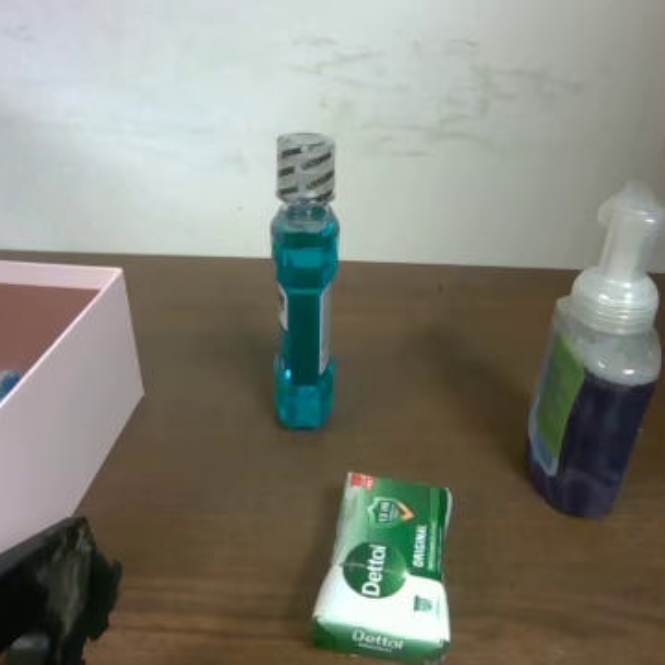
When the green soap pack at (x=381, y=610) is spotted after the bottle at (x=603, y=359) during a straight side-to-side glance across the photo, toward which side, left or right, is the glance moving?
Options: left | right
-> left
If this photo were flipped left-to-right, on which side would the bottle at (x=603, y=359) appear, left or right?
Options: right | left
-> left
